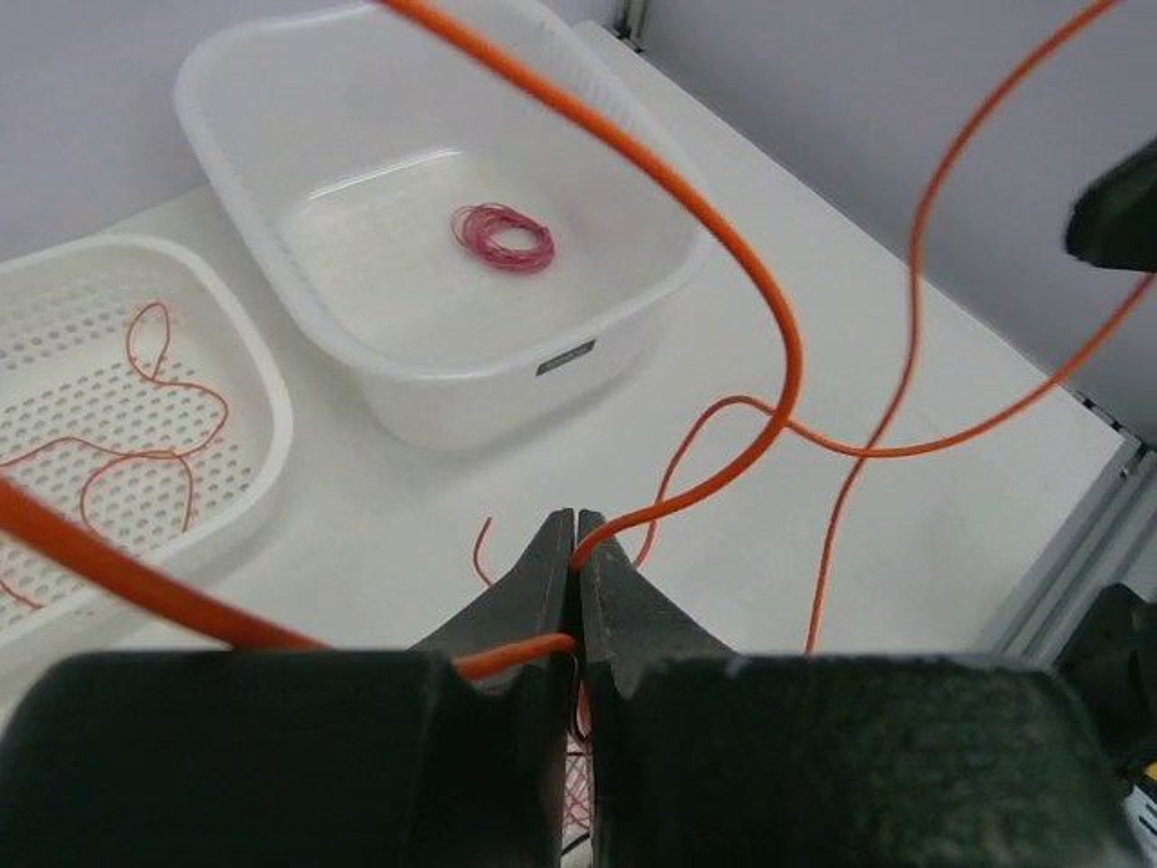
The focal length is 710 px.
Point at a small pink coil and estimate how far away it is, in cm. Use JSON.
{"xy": [476, 225], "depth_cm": 61.9}
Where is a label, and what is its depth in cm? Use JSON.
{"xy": [581, 351], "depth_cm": 46.7}
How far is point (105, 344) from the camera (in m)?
0.514
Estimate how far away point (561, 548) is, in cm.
11.7
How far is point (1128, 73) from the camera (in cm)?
53.4
